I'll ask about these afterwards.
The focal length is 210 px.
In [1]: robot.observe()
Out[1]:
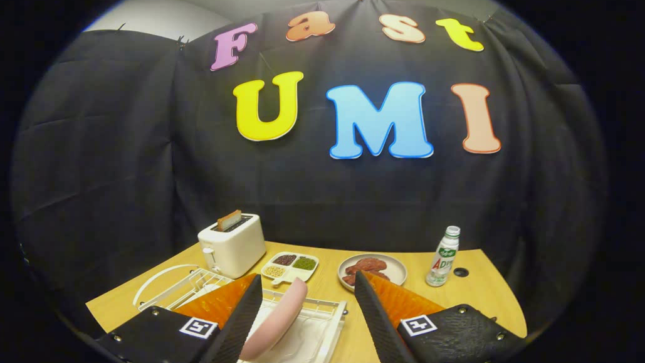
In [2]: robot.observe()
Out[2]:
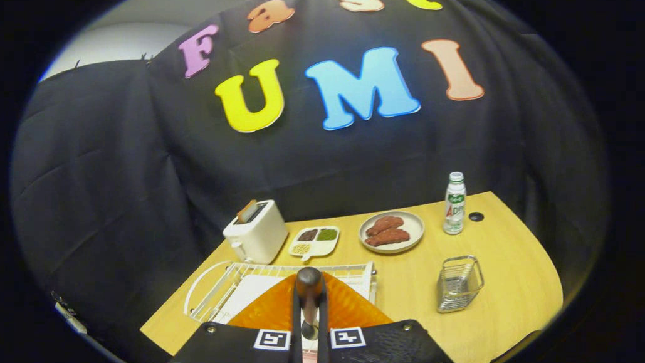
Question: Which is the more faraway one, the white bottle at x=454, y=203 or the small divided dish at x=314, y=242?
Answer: small divided dish

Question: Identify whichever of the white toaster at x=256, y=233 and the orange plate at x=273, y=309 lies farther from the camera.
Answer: white toaster

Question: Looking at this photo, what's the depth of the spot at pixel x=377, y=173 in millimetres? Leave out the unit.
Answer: 763

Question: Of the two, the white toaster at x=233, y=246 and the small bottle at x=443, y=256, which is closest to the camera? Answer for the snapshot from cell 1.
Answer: small bottle

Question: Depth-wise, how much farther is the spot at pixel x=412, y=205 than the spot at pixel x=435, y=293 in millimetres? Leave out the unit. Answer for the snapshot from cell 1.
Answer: 285

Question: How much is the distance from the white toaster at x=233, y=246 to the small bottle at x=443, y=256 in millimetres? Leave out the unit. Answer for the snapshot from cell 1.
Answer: 571

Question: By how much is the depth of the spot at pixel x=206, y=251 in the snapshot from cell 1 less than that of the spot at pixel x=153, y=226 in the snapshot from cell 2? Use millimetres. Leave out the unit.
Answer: 295

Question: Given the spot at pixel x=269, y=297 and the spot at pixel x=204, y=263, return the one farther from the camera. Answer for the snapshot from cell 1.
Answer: spot at pixel x=204, y=263

